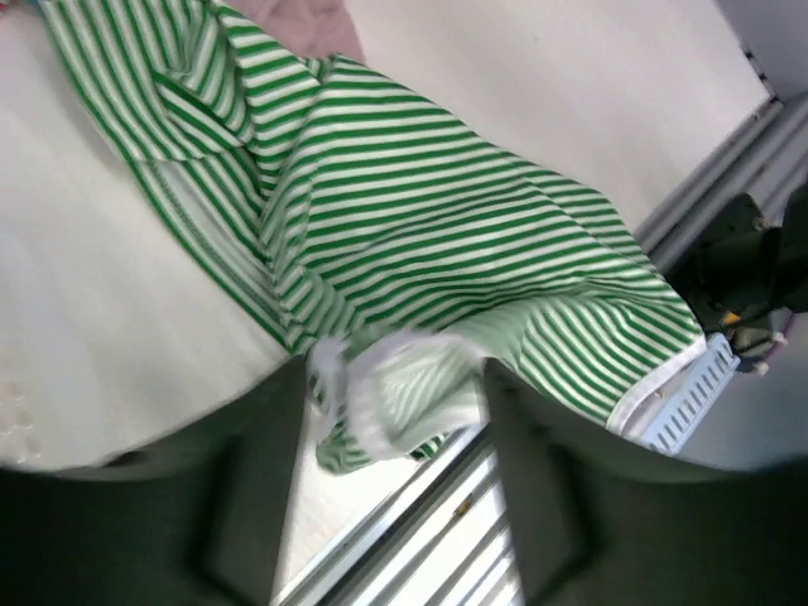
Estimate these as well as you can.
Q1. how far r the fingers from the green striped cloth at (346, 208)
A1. 7.5 in.

